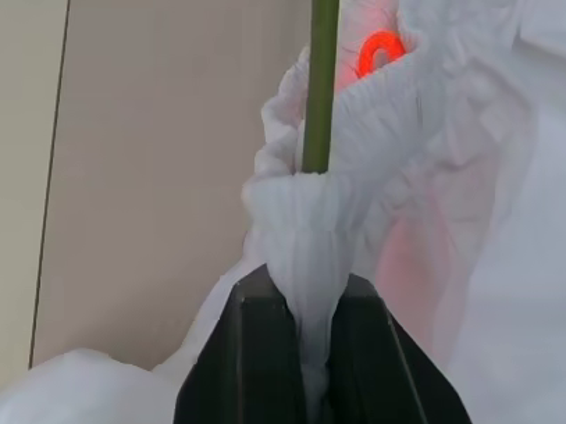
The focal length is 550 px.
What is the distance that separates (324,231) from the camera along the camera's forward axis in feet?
0.240

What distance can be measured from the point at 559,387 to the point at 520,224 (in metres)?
0.060

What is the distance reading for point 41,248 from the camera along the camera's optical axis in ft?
0.846

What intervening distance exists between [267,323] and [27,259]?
0.225 meters

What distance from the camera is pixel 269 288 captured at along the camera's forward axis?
74 mm

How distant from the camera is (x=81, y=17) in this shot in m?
0.308

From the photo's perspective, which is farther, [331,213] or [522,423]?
[522,423]

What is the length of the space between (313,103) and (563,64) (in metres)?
0.197

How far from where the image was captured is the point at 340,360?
0.223ft

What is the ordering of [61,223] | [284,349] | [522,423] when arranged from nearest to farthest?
[284,349] → [522,423] → [61,223]

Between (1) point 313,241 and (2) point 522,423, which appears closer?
(1) point 313,241

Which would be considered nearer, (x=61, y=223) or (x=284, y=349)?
(x=284, y=349)

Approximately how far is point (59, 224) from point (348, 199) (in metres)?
0.220

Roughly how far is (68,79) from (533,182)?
0.232 metres

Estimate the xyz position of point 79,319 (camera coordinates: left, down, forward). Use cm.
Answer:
(9.0, 4.7, 23.4)

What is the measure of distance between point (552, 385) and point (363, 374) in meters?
0.152

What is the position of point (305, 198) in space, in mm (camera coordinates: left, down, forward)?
(-3, -2, 72)

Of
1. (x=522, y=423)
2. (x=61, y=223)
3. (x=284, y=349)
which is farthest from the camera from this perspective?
(x=61, y=223)

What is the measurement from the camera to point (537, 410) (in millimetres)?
185

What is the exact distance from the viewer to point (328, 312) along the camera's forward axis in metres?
0.073

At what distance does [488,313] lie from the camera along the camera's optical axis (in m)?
0.201

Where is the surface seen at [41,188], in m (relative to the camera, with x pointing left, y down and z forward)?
(0.122, -0.012, 0.270)

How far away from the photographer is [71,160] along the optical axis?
0.272 m
